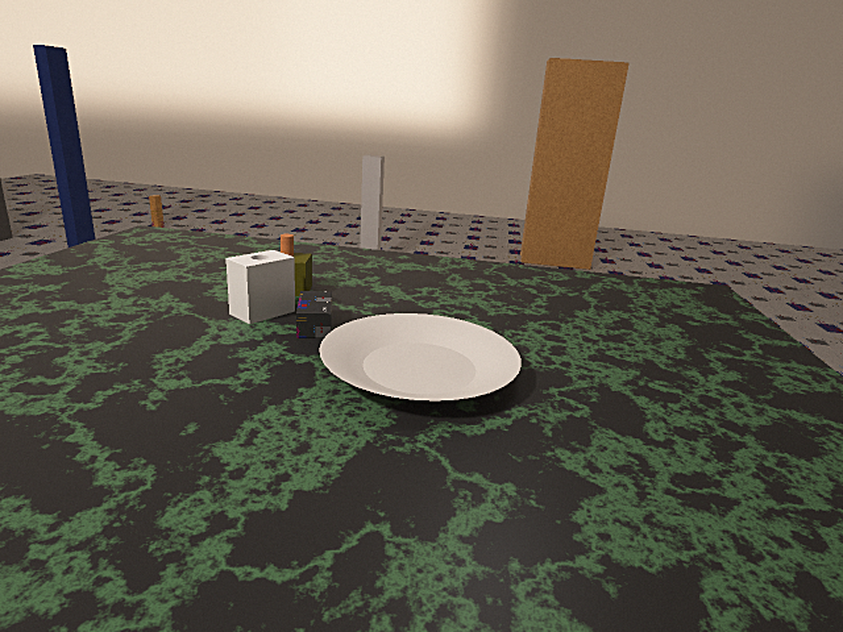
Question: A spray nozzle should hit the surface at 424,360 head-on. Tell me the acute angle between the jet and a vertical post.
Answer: 0°

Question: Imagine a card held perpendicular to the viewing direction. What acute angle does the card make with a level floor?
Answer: 69°

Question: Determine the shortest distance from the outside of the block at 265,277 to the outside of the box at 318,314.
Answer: 0.013 m

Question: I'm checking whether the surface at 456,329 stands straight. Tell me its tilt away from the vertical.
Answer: 63°

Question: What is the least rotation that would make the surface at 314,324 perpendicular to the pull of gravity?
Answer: 90°

